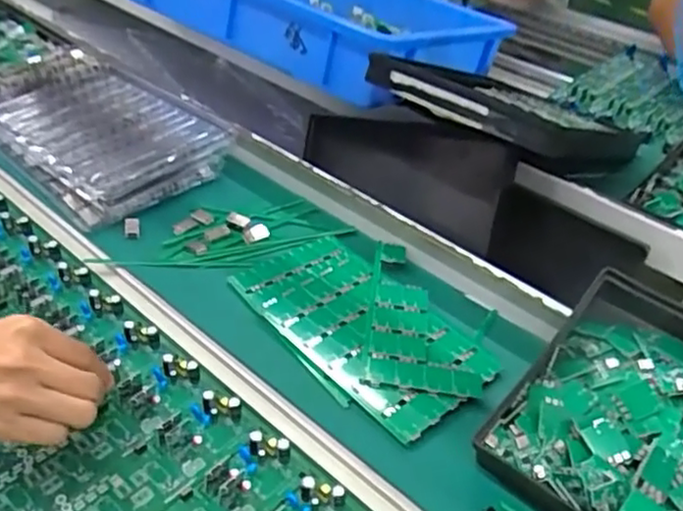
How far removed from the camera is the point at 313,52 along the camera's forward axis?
722mm

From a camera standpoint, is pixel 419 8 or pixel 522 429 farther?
pixel 419 8

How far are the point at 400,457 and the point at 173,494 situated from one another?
5.97 inches

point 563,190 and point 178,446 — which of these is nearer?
point 178,446

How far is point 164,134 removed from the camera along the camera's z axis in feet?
2.26

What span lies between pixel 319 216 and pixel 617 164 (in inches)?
13.25

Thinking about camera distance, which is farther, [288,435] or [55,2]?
[55,2]

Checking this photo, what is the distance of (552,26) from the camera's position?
114.9cm

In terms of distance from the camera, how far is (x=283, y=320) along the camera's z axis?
21.05 inches

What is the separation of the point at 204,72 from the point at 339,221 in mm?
517

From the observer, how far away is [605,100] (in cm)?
89.2

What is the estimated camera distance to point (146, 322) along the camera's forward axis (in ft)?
1.75

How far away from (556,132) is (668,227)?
150 mm

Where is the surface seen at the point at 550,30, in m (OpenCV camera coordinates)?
(0.337, -0.365, 1.147)

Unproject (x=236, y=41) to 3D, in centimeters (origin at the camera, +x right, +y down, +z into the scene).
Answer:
(-12.4, -25.0, 79.7)

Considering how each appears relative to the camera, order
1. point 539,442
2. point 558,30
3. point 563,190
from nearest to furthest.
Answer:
point 539,442, point 563,190, point 558,30

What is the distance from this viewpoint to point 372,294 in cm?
55.6

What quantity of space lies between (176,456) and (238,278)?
0.18 meters

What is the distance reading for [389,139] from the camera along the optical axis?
71.3 centimetres

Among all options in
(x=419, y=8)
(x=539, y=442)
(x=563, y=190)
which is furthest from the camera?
(x=419, y=8)

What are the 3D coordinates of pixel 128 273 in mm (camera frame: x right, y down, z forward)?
(-183, 15, 567)

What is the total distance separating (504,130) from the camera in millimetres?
565

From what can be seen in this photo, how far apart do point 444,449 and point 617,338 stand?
0.15 m
